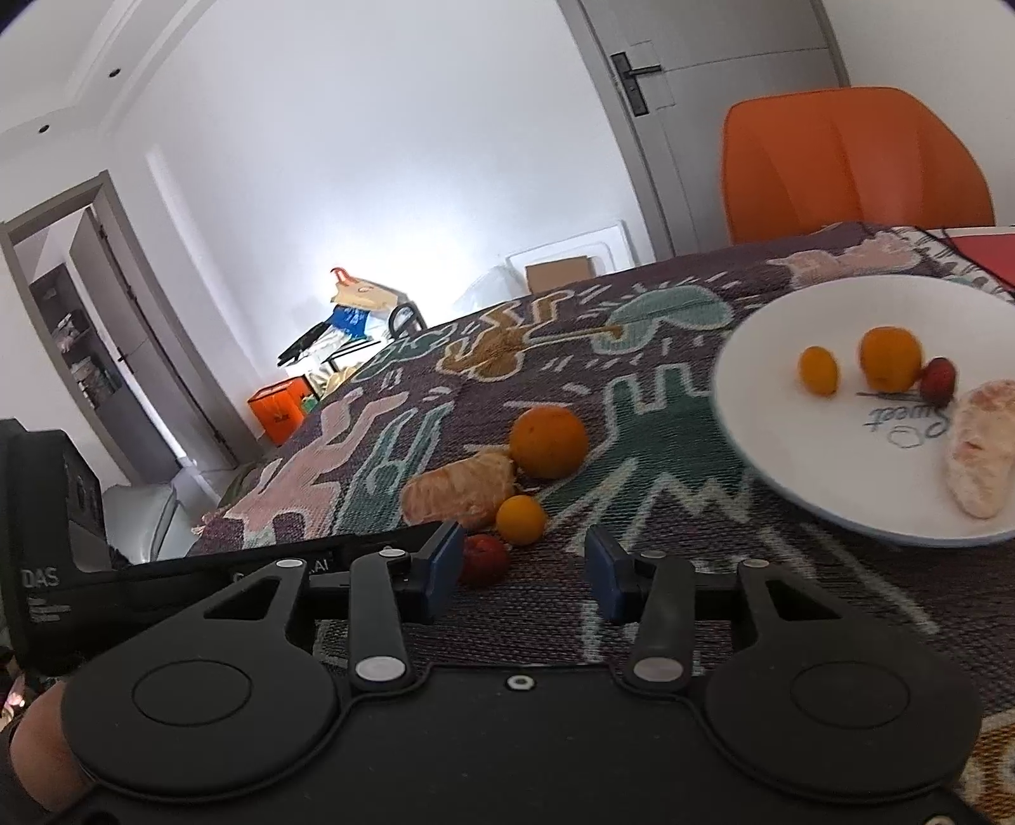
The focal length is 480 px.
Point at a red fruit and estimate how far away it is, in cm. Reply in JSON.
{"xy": [484, 556], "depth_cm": 21.3}
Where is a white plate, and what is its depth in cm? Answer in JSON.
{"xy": [857, 459], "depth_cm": 17.5}
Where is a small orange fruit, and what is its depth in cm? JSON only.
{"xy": [889, 350], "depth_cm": 18.1}
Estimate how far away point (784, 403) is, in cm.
21.2
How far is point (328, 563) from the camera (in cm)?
14.7
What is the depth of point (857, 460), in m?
0.17
